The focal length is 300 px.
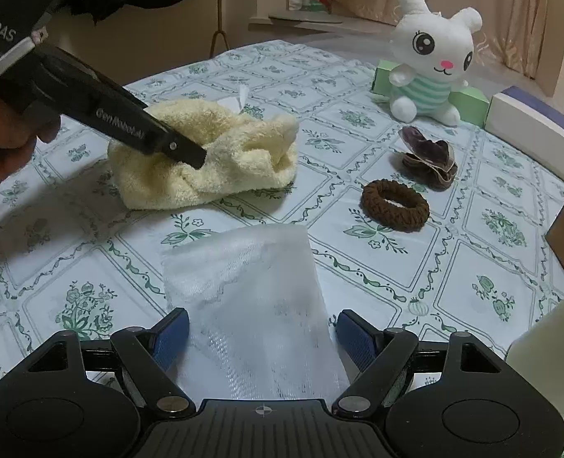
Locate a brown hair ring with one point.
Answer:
(371, 198)

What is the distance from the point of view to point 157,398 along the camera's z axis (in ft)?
0.18

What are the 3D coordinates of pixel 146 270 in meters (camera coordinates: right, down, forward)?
(-0.082, 0.025, 0.176)

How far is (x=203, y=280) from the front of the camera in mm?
173

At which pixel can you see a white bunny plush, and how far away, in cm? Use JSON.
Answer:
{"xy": [434, 66], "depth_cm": 30.6}

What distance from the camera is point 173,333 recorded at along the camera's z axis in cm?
10.6

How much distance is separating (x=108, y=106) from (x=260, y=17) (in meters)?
1.61

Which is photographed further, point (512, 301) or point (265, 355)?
point (512, 301)

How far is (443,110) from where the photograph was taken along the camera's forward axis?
362 mm

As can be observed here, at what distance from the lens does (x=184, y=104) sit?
19.8cm

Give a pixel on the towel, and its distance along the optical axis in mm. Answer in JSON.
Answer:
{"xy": [247, 153], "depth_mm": 198}

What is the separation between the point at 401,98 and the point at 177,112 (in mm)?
292

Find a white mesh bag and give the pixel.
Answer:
[247, 285]

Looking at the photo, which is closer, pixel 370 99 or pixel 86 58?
pixel 370 99

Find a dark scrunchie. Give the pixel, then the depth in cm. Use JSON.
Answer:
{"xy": [429, 157], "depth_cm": 24.5}

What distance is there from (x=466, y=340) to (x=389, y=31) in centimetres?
173.0

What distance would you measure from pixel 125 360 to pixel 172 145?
5.72 inches

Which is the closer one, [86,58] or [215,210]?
[215,210]

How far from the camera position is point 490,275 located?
0.18 meters

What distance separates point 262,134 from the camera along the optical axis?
0.20 metres

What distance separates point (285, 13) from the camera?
52.07 inches

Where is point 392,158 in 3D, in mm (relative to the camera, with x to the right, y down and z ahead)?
(110, -70, 288)
